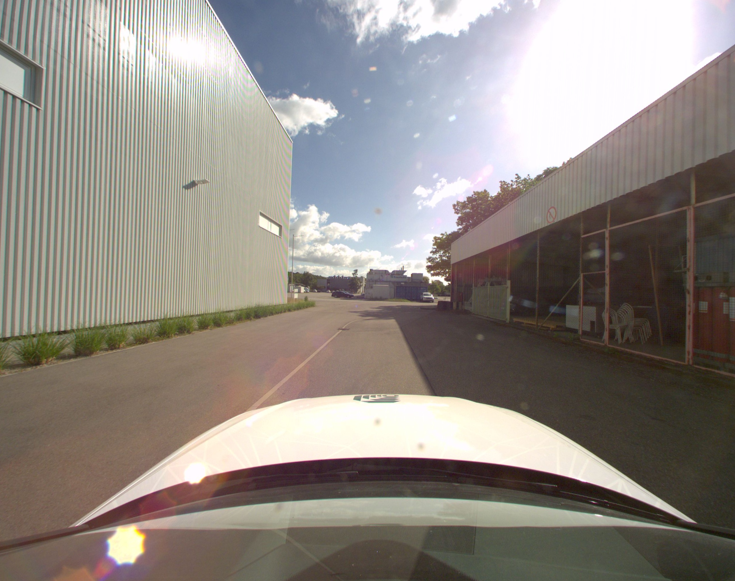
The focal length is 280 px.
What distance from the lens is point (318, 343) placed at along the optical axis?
8.59m

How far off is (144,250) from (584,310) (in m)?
14.8

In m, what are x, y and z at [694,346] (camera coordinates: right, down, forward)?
(6.68, 1.13, 5.53)

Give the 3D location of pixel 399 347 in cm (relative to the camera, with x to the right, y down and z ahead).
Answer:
(91, 156, 772)

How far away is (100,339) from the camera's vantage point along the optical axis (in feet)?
19.5

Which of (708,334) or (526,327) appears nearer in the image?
(708,334)

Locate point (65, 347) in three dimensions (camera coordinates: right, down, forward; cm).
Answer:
(-576, 107, 543)

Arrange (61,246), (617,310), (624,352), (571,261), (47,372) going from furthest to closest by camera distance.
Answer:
(571,261) → (617,310) → (61,246) → (624,352) → (47,372)

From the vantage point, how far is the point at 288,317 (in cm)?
1519

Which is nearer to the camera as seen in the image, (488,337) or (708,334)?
(708,334)

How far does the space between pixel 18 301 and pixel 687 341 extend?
14.6 m

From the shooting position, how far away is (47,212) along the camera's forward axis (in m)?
7.14

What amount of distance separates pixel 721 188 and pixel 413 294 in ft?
142

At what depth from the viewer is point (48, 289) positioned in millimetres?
7208

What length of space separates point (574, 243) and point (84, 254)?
25099 millimetres

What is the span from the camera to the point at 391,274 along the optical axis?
64.8 m

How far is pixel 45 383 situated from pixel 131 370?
1.01m

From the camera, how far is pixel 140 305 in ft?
32.6

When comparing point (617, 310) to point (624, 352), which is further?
point (617, 310)

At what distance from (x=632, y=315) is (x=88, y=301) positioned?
53.5ft

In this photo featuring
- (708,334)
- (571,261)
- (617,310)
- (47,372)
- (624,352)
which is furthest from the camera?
(571,261)

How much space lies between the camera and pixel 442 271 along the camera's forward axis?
105 feet

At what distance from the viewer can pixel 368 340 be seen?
29.3 feet
